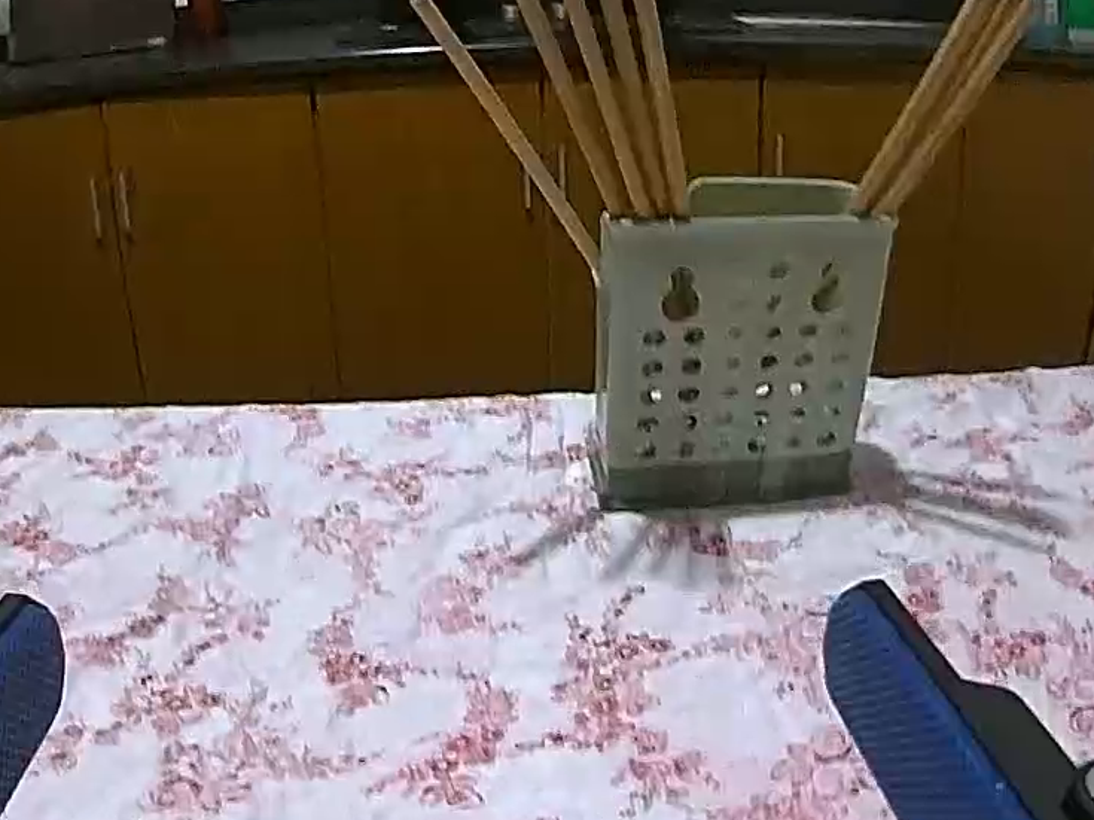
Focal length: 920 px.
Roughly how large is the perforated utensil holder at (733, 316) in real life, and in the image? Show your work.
Actual size ≈ 15.5 cm
Opposite edges: (739, 503), (748, 179)
Apparent size = √((748 − 739)² + (503 − 179)²) = 324 px
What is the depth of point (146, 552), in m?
0.405
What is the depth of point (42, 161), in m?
1.522
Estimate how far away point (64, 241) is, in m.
1.576
